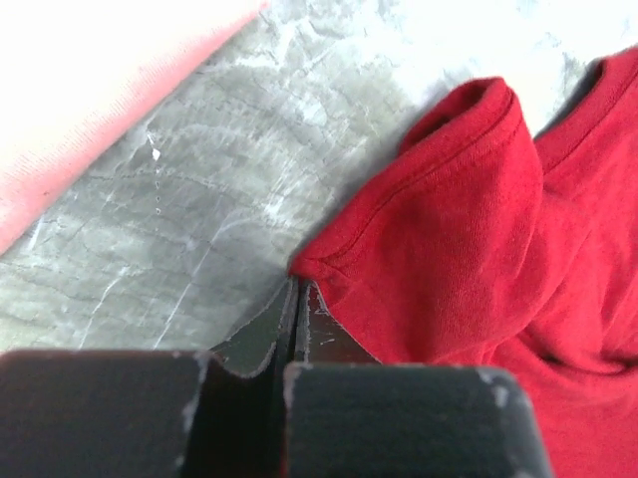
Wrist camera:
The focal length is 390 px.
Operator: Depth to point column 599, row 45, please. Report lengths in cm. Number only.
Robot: 17.3
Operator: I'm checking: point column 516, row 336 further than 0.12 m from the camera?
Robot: yes
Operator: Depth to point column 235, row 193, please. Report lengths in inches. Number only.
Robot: 5.0
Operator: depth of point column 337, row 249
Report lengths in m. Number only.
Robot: 0.145
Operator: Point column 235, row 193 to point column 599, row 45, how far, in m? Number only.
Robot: 0.176
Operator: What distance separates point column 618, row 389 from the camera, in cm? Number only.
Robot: 27.9
